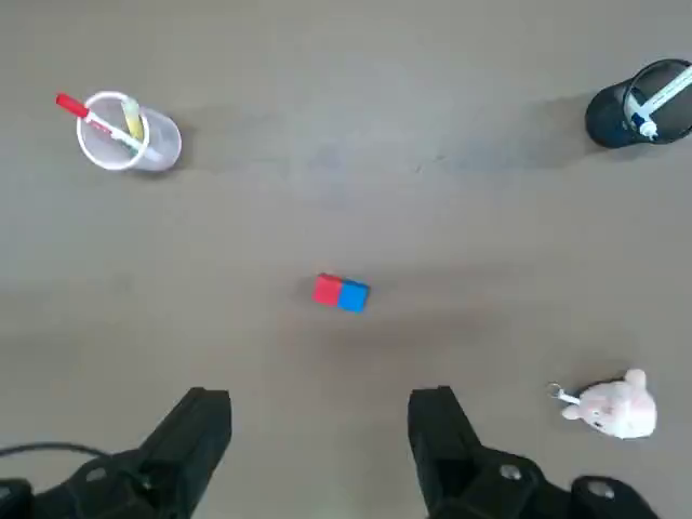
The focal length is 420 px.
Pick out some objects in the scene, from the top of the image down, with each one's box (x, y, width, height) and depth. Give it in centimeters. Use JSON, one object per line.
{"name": "black mesh pen holder", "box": [585, 58, 107, 91], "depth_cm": 47.8}
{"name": "red marker", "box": [56, 93, 106, 68], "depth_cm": 44.7}
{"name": "yellow and white marker", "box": [122, 97, 22, 44], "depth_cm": 48.4}
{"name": "red and blue block", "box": [312, 274, 58, 38], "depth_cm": 57.7}
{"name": "white plush toy keychain", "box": [548, 369, 109, 70], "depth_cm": 55.2}

